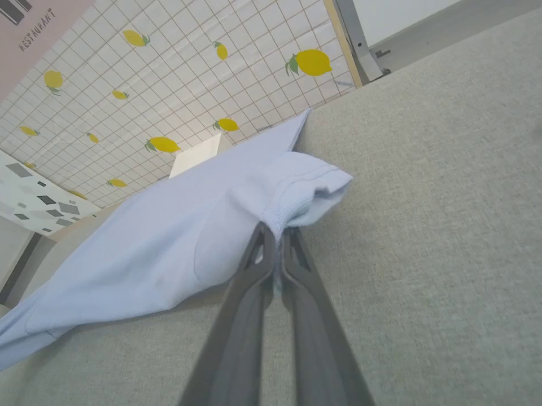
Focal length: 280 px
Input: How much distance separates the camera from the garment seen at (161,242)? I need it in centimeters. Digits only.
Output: 25.8
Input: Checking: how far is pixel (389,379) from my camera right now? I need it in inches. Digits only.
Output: 6.0
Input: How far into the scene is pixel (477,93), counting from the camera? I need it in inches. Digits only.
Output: 9.4
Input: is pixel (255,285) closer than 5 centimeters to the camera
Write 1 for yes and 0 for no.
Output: 0
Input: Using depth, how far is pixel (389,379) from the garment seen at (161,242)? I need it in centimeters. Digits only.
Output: 20.8
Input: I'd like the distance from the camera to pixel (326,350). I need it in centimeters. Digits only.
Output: 6.1
